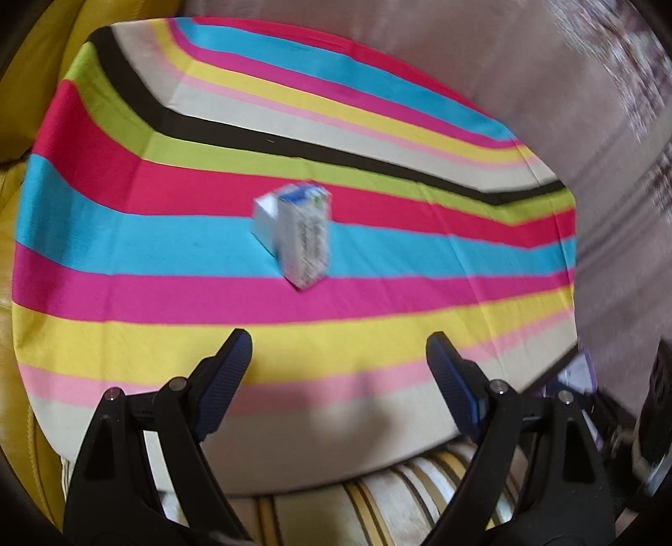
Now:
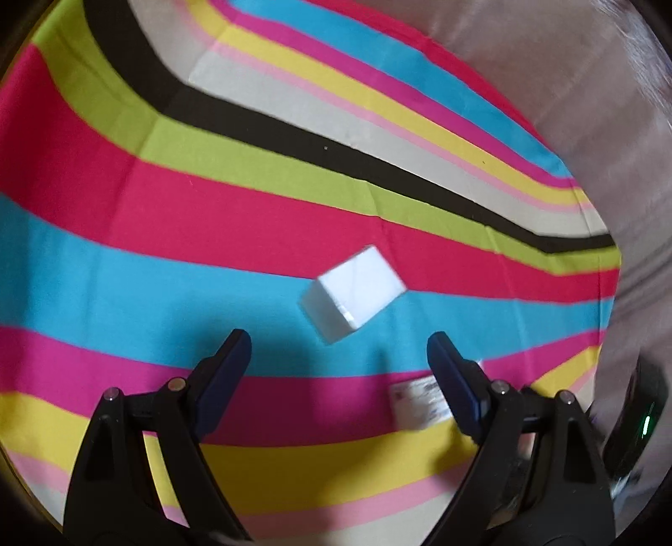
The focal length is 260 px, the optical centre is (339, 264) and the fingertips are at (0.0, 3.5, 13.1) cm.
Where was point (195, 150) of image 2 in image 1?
[179, 152]
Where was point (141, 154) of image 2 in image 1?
[144, 156]
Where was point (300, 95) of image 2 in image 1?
[249, 106]
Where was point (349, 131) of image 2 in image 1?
[288, 126]
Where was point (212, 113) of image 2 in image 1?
[188, 127]
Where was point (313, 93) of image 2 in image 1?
[259, 103]
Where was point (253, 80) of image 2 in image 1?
[213, 100]
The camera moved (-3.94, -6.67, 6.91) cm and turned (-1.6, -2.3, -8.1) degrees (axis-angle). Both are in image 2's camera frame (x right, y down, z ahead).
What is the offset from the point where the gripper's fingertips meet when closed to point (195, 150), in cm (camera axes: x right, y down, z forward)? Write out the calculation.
Match in image 1: (179, 152)
Lens distortion: too large to triangulate
Depth by eye ≈ 15.3 cm
Right of the camera ≈ -10.4 cm
Down from the camera ≈ -8.2 cm
From the fingertips = (right, down, depth) - fingertips = (-10.4, -8.2, 15.3) - (0.0, 3.5, 13.1) = (-10.4, -11.7, 2.2) cm
Between the fingers? no
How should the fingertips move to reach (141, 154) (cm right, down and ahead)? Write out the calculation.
Match in image 1: (144, 156)
Lens distortion: too large to triangulate
Depth by eye ≈ 12.5 cm
Right of the camera ≈ -13.4 cm
Down from the camera ≈ -7.4 cm
From the fingertips = (right, down, depth) - fingertips = (-13.4, -7.4, 12.5) - (0.0, 3.5, 13.1) = (-13.4, -10.9, -0.6) cm
Between the fingers? no
